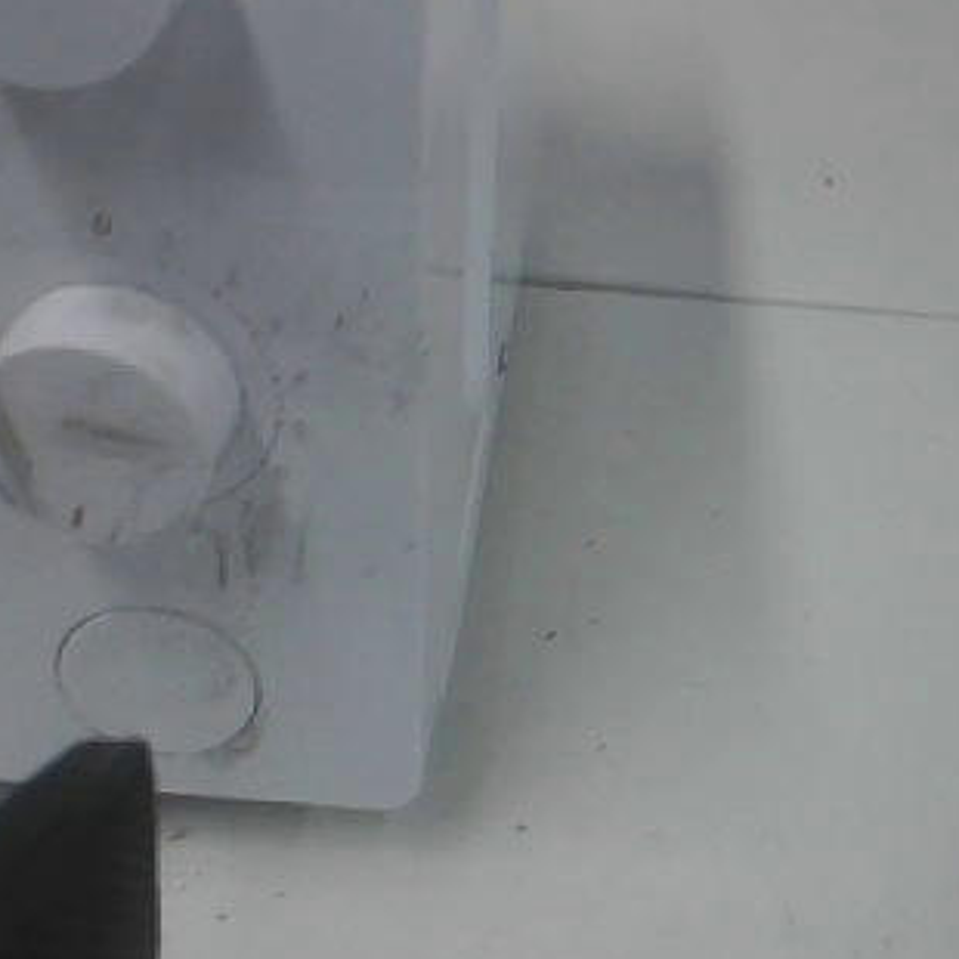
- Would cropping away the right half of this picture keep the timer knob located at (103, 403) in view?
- Yes.
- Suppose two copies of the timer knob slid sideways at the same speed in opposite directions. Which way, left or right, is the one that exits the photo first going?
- Left.
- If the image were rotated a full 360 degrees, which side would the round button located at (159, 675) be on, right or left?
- Left.
